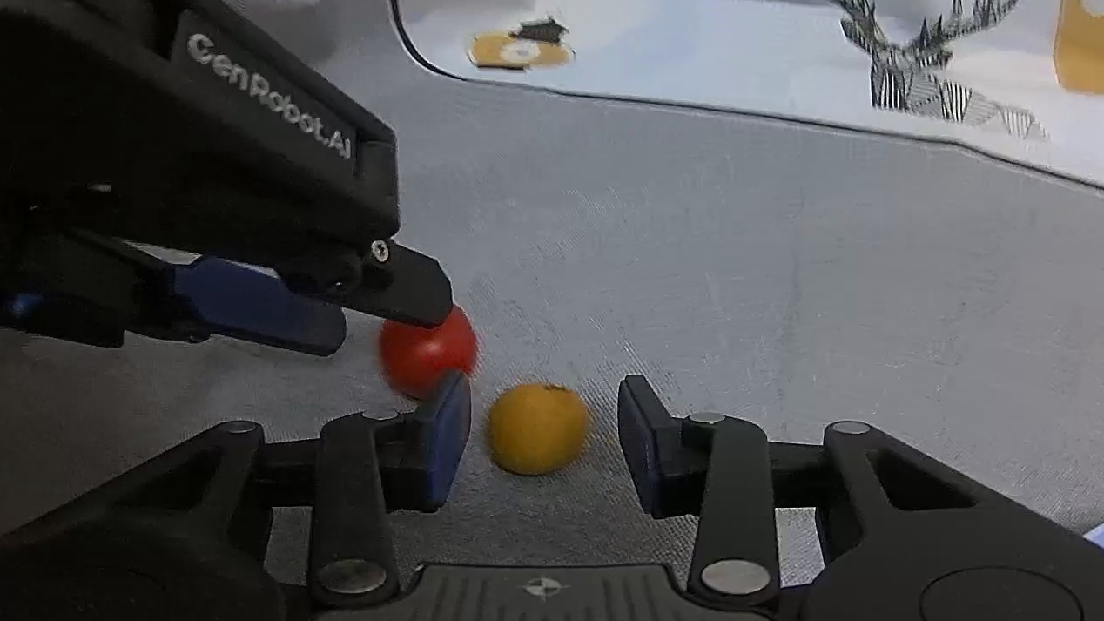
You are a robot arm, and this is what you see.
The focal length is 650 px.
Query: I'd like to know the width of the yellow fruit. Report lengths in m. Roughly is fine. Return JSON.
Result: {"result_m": 0.03}
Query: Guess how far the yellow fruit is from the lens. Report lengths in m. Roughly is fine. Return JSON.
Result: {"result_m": 0.17}
